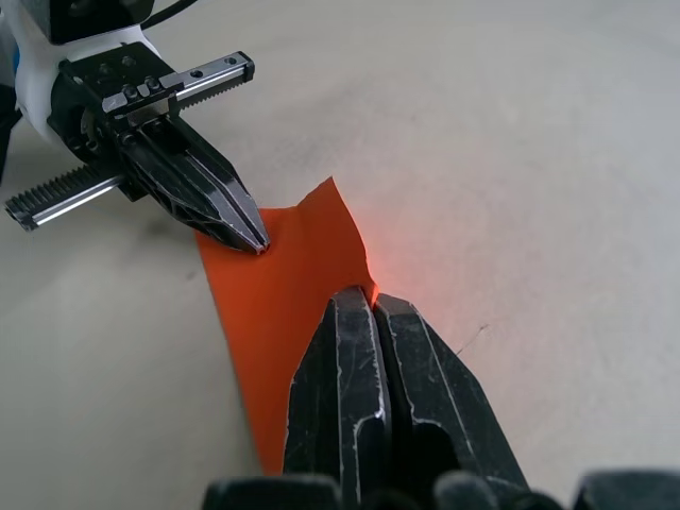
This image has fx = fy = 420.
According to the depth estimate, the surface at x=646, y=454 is 0.106 m from the camera.
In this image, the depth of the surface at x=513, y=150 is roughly 0.180 m.
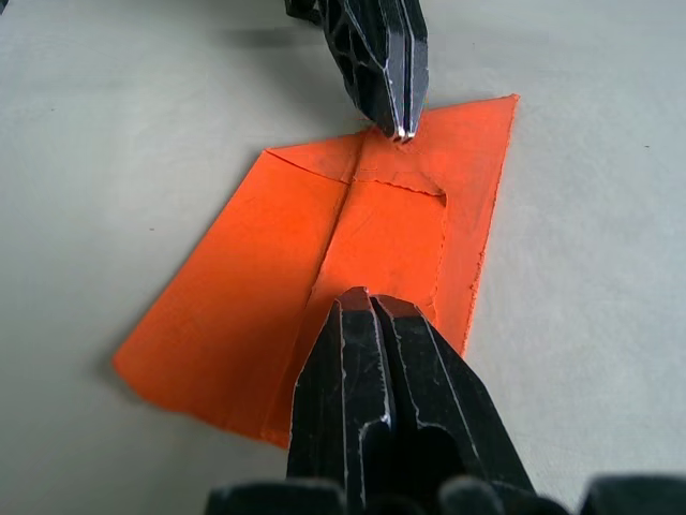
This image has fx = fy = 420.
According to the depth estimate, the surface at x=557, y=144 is 0.154 m from the camera.
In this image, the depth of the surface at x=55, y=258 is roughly 0.107 m.
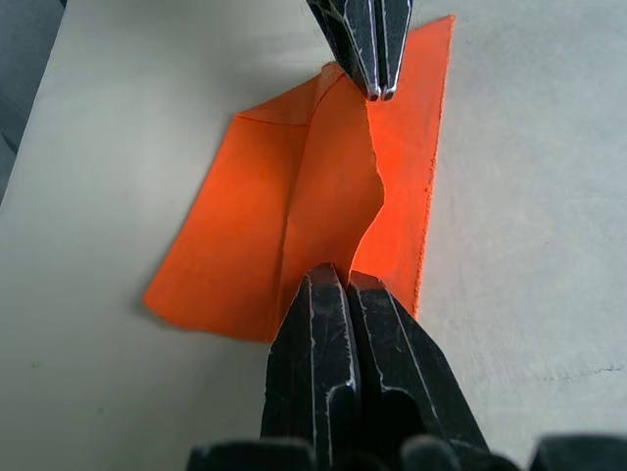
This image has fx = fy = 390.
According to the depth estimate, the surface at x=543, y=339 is 0.095 m from the camera.
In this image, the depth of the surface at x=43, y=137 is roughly 0.145 m.
